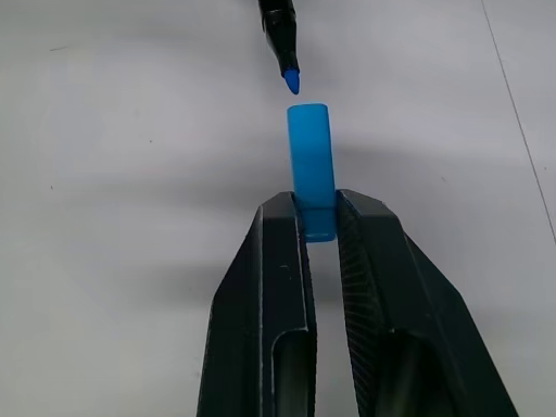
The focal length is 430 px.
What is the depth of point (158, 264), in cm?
16.2
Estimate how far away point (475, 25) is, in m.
0.29
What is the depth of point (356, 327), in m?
0.07
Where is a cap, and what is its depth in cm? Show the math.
Location: (311, 169)
Edge pixels: (306, 103), (319, 242)
Size in pixels = sqrt((319 - 306)**2 + (242 - 103)**2) = 140 px
Actual size ~ 3.2 cm
Depth = focal length * actual size / size in pixels = 430 * 3.2 / 140 = 9.8 cm
